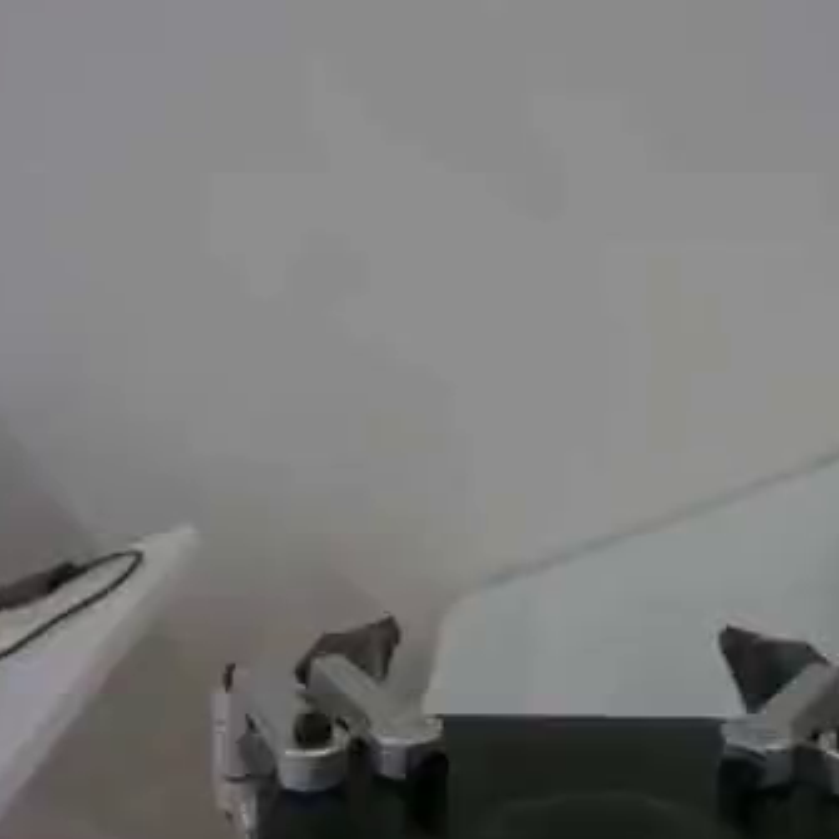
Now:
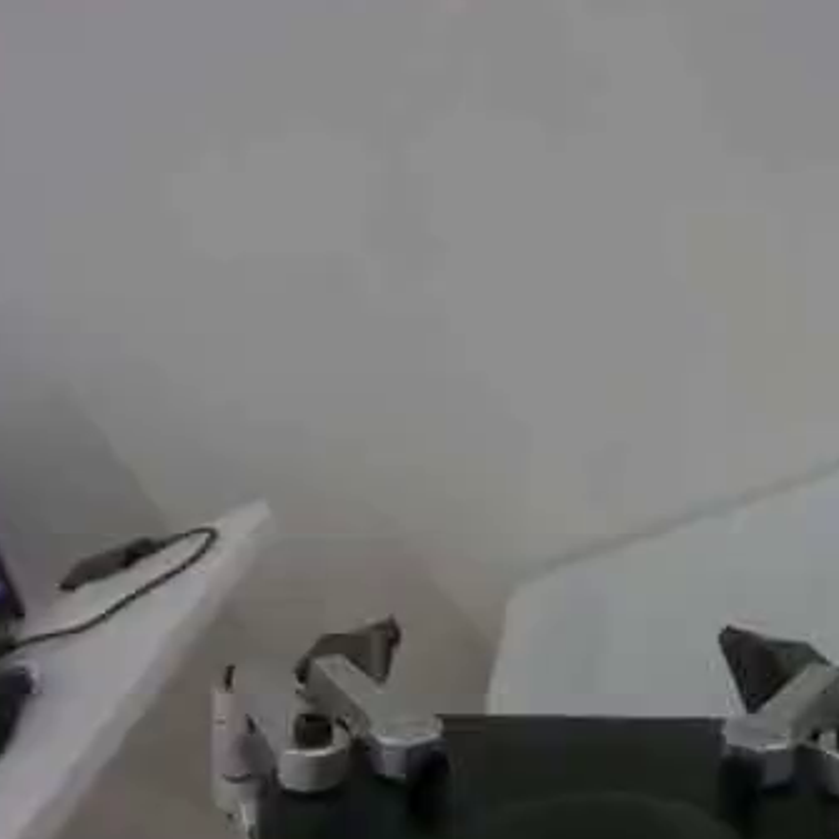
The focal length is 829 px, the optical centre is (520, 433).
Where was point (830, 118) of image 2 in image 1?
[751, 146]
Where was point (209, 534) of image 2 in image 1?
[134, 557]
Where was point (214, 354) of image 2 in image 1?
[142, 373]
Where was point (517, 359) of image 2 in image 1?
[450, 378]
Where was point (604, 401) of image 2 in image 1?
[537, 420]
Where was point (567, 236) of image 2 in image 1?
[498, 257]
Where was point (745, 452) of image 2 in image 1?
[675, 469]
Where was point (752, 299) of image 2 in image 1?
[680, 320]
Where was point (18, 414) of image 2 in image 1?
out of view
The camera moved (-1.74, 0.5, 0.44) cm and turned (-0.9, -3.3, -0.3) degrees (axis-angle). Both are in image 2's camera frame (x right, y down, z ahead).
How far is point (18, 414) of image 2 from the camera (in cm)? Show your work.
Same point in image 1: out of view, so can't triangulate
Estimated depth ≈ 83.0 cm
